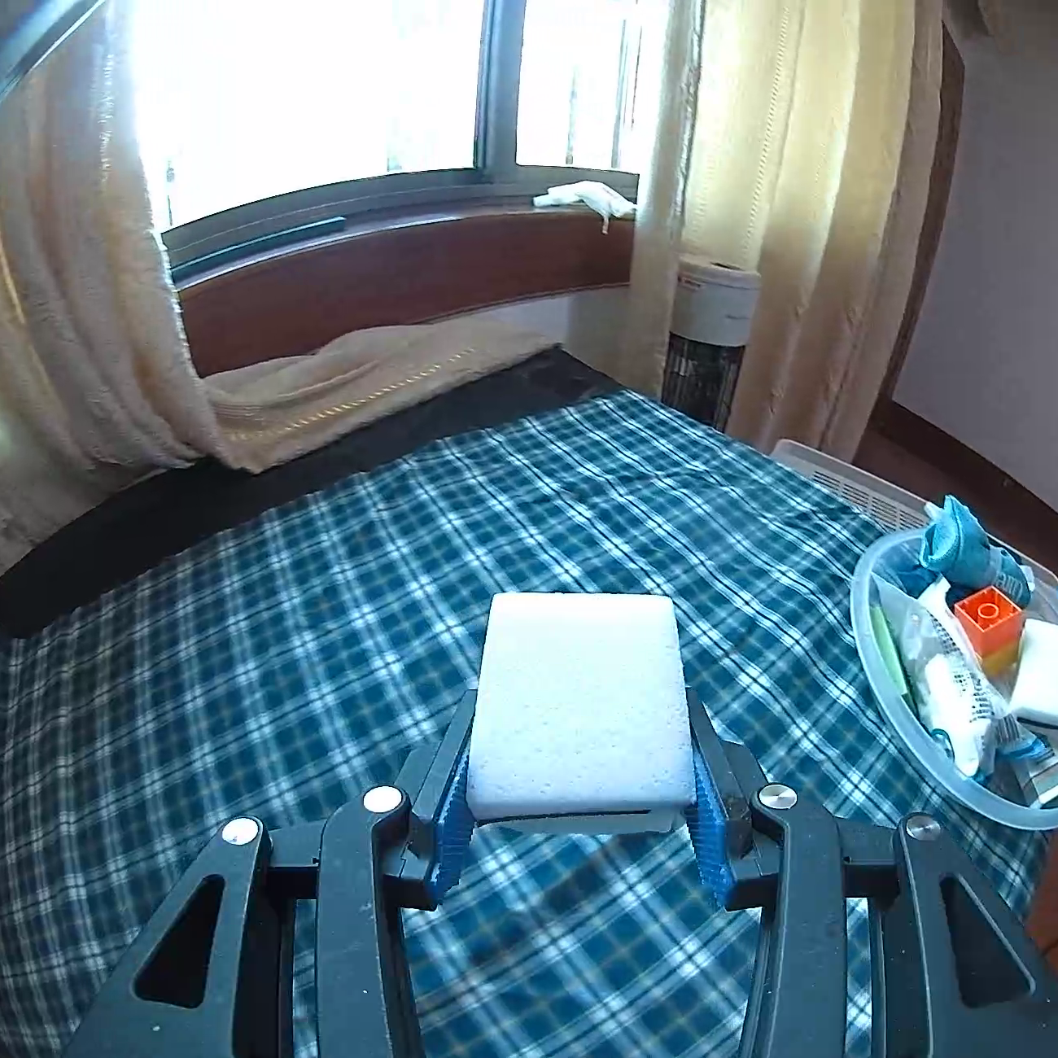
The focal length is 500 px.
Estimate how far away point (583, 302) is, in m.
0.61
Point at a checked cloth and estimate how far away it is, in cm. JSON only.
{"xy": [271, 674], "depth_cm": 22.7}
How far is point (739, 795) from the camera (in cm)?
7.8
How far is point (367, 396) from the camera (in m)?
0.41
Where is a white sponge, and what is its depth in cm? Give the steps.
Pixel: (583, 718)
Edges: (476, 708), (685, 695)
Size in pixels = sqrt((685 - 476)^2 + (708 - 695)^2) = 209 px
Actual size ≈ 4.5 cm
Depth = focal length * actual size / size in pixels = 500 * 4.5 / 209 = 10.8 cm
